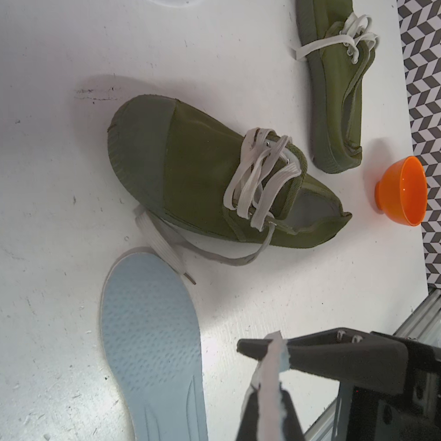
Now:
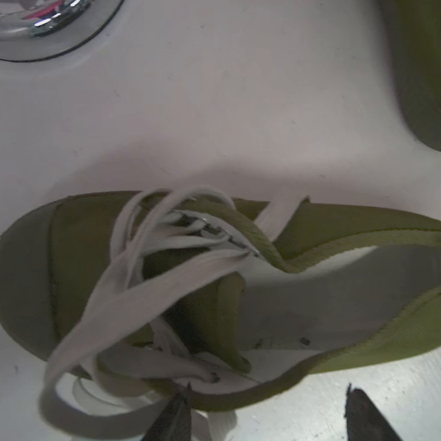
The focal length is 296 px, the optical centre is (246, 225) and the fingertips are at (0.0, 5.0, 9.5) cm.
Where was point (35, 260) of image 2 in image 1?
[161, 127]
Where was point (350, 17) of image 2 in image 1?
[300, 85]
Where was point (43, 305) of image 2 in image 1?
[160, 158]
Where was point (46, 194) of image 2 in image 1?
[125, 81]
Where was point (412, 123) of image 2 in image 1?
[314, 150]
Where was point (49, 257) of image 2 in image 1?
[173, 128]
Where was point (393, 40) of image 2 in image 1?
[318, 110]
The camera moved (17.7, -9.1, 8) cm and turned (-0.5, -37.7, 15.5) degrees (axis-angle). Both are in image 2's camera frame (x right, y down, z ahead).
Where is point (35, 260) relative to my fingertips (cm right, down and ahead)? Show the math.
Same point in image 1: (161, 127)
Lens distortion: small
With the camera's turn undone = (161, 127) rotated by (0.5, 37.7, -15.5) degrees = (336, 123)
Shift in x = 336 − 35 = 301 px
Pixels from centre = 336 − 246 = 90 px
Depth = (focal length × move right − pixels from centre × move ahead) / shift = (296 × 17.7 − 90 × 8) / 301 = (5239.2 − 720) / 301 = 4519.2 / 301 = 15.0 cm
Right of the camera = (x − centre x) × depth / focal length = (35 − 246) × 15.0 / 296 = -10.7 cm
Down from the camera = (y − centre y) × depth / focal length = (260 − 225) × 15.0 / 296 = 1.8 cm
Offset = (right, down, depth) − fingertips = (-10.7, 1.8, 15.0) − (0.0, 5.0, 9.5) = (-10.7, -3.2, 5.5) cm
Between the fingers? no
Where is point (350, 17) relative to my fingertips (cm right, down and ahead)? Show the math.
Same point in image 1: (300, 85)
Lens distortion: small
With the camera's turn undone = (300, 85) rotated by (0.5, 37.7, -15.5) degrees = (502, -20)
Shift in x = 502 − 350 = 152 px
Pixels from centre = 502 − 246 = 256 px
Depth = (focal length × move right − pixels from centre × move ahead) / shift = (296 × 17.7 − 256 × 8) / 152 = (5239.2 − 2048) / 152 = 3191.2 / 152 = 21.0 cm
Right of the camera ≈ 7.4 cm
Down from the camera ≈ -13.9 cm
Offset = (right, down, depth) − fingertips = (7.4, -13.9, 21.0) − (0.0, 5.0, 9.5) = (7.4, -18.9, 11.5) cm
Between the fingers? no
